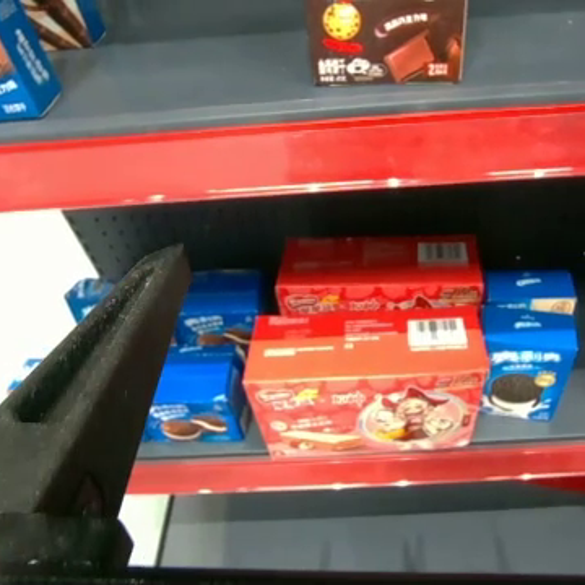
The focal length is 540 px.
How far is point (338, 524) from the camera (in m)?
0.915
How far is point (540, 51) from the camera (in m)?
0.335
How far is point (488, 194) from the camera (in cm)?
66.4
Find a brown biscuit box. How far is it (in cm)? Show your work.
Pixel: (382, 41)
Edge pixels: (311, 43), (463, 43)
Size in pixels = 463 − 311 = 152 px
Real size ≈ 8.5 cm
Distance from the camera = focal length × real size / size in pixels = 540 × 8.5 / 152 = 30.2 cm
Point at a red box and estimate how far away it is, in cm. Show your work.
Pixel: (364, 381)
Edge pixels: (246, 388), (486, 375)
Size in pixels = √((486 − 246)² + (388 − 375)²) = 240 px
Real size ≈ 22.0 cm
Distance from the camera = focal length × real size / size in pixels = 540 × 22.0 / 240 = 49.5 cm
